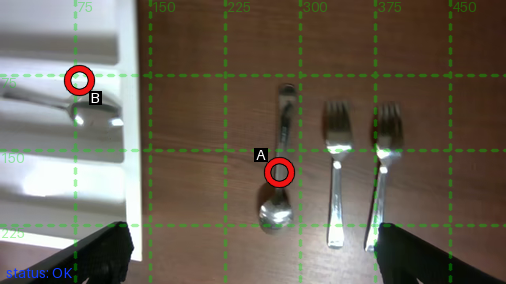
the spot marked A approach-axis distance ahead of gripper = 198 millimeters.
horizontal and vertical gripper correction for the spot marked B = Left by 206 millimeters and up by 11 millimeters.
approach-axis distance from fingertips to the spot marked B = 232 millimeters.
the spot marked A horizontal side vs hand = Right.
